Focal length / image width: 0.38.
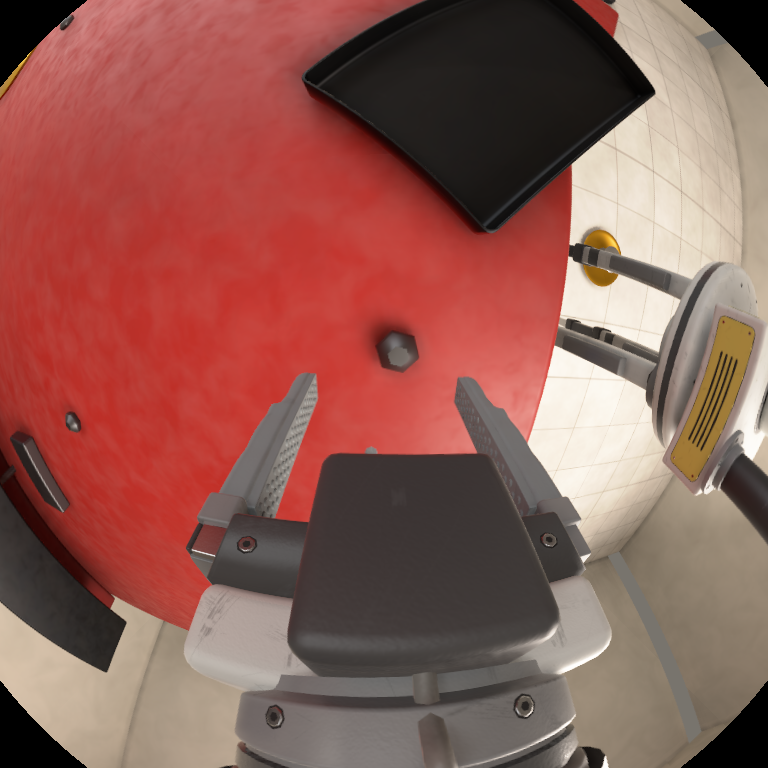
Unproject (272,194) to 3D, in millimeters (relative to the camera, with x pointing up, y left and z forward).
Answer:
(173, 102, 214)

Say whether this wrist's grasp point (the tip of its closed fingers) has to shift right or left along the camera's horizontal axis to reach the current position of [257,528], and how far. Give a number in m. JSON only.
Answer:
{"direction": "left", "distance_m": 0.030}

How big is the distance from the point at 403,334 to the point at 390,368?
0.03 m

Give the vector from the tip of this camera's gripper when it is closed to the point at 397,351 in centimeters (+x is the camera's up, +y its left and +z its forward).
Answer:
(3.1, -1.0, 9.1)

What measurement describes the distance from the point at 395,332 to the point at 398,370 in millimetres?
36

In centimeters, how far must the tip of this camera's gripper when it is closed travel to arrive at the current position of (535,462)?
9.5

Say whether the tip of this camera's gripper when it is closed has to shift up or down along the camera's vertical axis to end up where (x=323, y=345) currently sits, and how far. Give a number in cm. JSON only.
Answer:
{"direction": "up", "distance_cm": 4.0}

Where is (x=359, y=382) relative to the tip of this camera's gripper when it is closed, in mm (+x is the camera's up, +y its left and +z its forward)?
(4, 27, 127)

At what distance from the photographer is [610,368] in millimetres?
413

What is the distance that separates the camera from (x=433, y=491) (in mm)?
42

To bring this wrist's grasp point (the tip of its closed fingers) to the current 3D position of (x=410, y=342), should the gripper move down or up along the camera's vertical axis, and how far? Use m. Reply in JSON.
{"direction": "up", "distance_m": 0.040}

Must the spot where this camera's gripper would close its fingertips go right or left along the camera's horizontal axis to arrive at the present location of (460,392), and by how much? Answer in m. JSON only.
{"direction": "right", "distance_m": 0.041}

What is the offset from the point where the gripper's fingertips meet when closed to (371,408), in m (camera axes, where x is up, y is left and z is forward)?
(-0.024, 0.015, 0.140)

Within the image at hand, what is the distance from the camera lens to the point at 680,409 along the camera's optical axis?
249 mm

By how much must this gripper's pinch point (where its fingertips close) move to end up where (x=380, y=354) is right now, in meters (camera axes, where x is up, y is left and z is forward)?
(0.029, 0.005, 0.098)

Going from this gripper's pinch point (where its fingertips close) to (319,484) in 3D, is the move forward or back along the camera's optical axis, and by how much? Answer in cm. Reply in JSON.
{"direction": "back", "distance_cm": 12.5}

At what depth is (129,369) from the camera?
0.920 ft

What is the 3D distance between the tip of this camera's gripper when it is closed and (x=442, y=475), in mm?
125

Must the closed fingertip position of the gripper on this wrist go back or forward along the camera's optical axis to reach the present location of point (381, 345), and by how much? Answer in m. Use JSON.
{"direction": "forward", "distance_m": 0.096}

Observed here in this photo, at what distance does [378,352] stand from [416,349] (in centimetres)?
3.5
